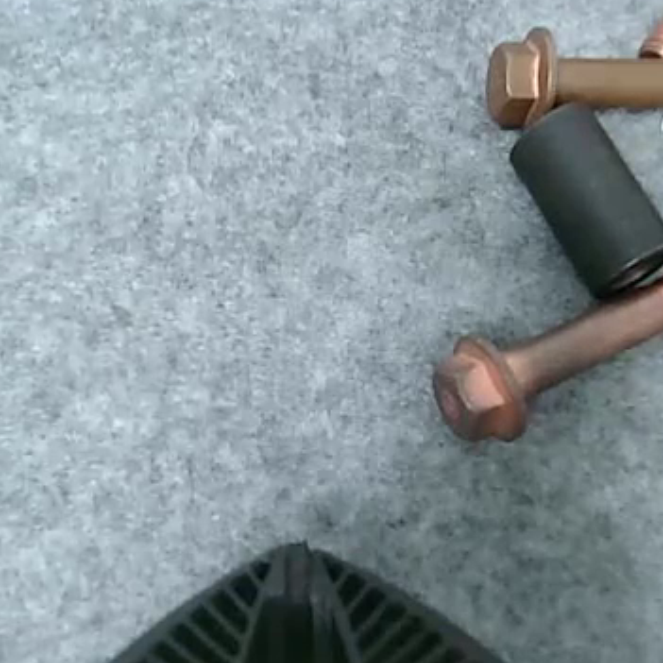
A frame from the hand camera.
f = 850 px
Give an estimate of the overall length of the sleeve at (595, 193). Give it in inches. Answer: I'd put the sleeve at (595, 193) at 1.4 in.
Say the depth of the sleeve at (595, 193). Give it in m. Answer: It's about 0.159 m away.
